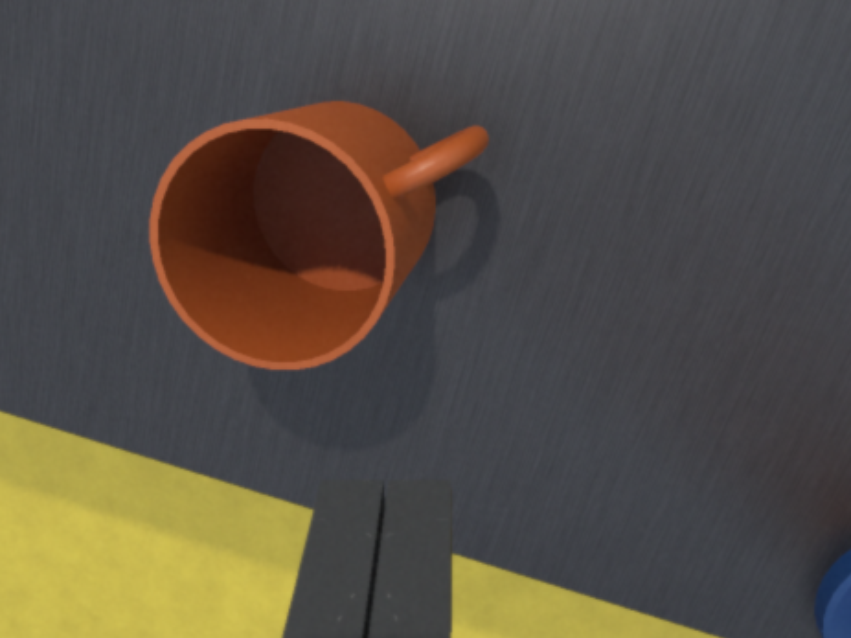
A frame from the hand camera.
In this wrist-cam shot, is the mug on the left or the right side of the fingers? Use a full sentence.
With respect to the fingers, the mug is located on the left.

how far do the fingers have to go forward to get to the mug
(Unit: centimeters) No need to be exact. Use a full sentence.
Along where the gripper points, the separation between its tips and the mug is 31 cm.

How far forward of the tool tip is the point at (833,114), along the tool axis, in centimeters? No need to be exact. Use a full sentence.
Ignoring sideways offset, the point at (833,114) is ahead of the fingertips along the approach axis by 30 cm.

Is the point at (524,396) located on the left relative to the gripper in this image?
No.

What's the remaining forward stroke to the point at (524,396), in centimeters? No need to be exact. Use a full sentence.
For the fingertips to be even with the point at (524,396), the arm must advance 30 cm.

Must the end effector translate rightward to align with the point at (833,114)?
Yes.

